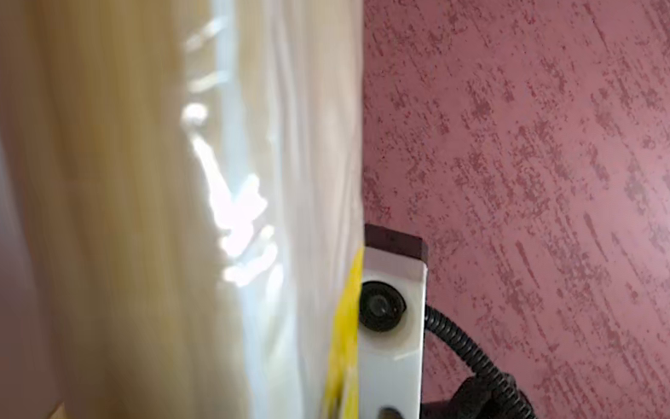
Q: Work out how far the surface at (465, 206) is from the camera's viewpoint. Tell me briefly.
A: Somewhere near 802 mm.
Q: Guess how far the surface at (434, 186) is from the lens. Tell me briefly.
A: Depth: 799 mm.
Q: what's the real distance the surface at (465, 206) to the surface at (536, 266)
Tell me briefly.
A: Somewhere around 114 mm.
